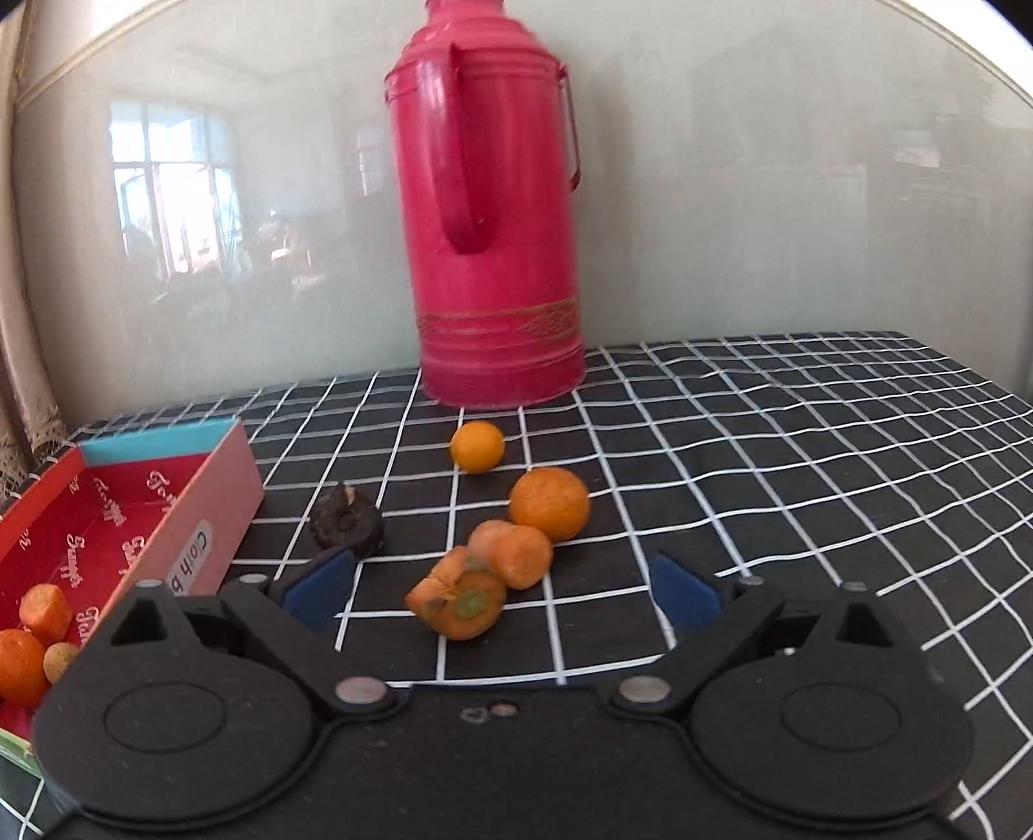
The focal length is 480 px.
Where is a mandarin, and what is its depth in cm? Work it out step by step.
Location: (551, 503)
Endpoints: (515, 483), (588, 521)
Size in the image = sqrt((588 - 515)^2 + (521 - 483)^2) = 82 px
Actual size: about 3.9 cm
Distance from the camera = focal length * actual size / size in the image = 480 * 3.9 / 82 = 22.8 cm
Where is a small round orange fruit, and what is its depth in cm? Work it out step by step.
Location: (476, 446)
Endpoints: (449, 447), (505, 447)
Size in the image = 505 - 449 = 56 px
Actual size: about 3.4 cm
Distance from the camera = focal length * actual size / size in the image = 480 * 3.4 / 56 = 29.1 cm
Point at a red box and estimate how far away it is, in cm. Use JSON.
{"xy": [214, 498], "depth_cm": 22.0}
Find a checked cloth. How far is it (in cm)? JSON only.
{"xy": [775, 453], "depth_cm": 28.1}
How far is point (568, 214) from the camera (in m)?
0.350
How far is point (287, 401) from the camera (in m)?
0.439
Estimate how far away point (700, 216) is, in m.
0.450
